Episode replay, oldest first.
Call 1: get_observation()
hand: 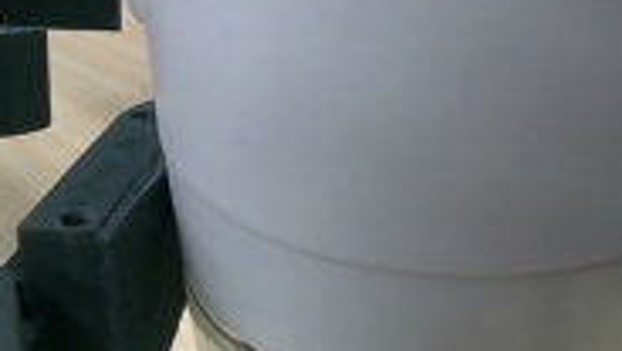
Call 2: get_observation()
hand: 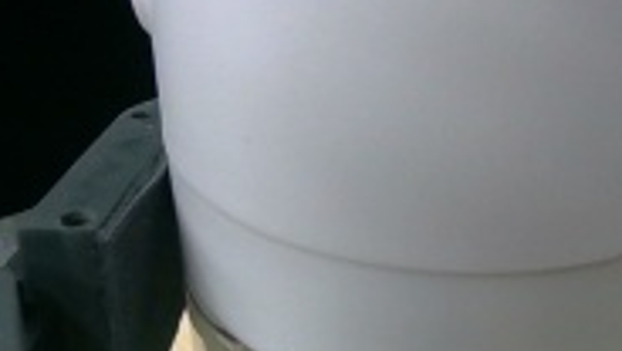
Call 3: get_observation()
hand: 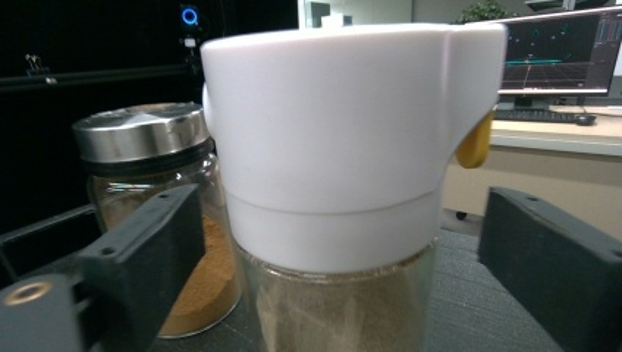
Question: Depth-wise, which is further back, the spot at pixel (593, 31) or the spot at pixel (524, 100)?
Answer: spot at pixel (524, 100)

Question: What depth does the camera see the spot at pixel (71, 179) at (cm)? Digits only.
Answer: 103.5

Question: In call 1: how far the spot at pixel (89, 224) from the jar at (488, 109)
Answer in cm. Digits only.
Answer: 4.0

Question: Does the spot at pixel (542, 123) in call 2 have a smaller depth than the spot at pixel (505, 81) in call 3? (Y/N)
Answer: Y

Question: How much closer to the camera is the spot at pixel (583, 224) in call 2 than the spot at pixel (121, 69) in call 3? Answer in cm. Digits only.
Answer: 100.4

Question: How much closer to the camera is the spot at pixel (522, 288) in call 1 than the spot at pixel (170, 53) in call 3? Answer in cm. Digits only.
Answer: 112.6

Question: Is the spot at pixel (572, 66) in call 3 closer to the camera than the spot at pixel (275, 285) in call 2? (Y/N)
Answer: N

